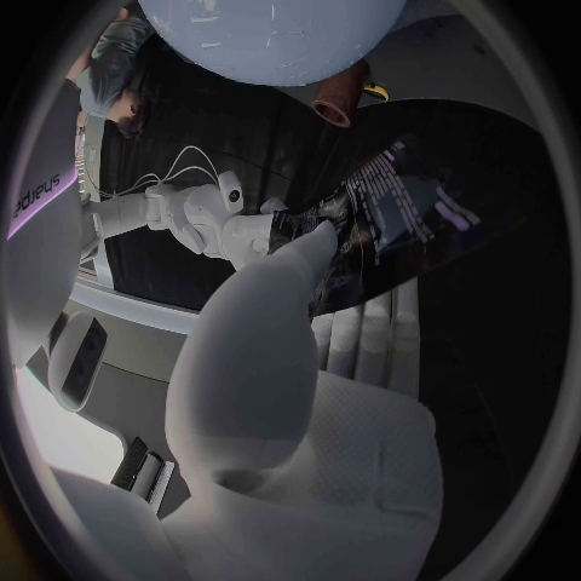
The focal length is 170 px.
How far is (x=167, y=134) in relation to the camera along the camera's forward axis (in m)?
0.671

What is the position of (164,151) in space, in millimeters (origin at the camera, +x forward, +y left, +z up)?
(723, 824, 730)

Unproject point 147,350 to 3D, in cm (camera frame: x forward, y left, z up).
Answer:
(110.8, 130.1, -42.5)

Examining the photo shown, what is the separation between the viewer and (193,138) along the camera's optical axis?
74.8 cm

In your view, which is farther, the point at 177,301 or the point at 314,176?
the point at 177,301

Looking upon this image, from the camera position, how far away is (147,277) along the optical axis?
47.72 inches

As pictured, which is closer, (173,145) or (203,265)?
(173,145)

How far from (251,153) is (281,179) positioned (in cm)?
25.5

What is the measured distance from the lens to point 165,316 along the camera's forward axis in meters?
1.366

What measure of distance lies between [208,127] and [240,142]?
0.219 meters

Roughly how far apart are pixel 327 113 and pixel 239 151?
846 mm

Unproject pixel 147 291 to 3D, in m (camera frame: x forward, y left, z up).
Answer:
(1.285, 1.460, 0.006)

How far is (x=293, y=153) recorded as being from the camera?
950 millimetres

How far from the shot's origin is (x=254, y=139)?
0.860 m

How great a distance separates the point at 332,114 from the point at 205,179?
0.996m

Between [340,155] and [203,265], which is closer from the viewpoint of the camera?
[340,155]

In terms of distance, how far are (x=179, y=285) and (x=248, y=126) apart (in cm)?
123.4

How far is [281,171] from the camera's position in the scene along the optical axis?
3.298ft

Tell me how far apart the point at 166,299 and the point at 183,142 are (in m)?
1.213

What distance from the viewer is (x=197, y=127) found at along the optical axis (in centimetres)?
71.8

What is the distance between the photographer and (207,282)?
1.399m
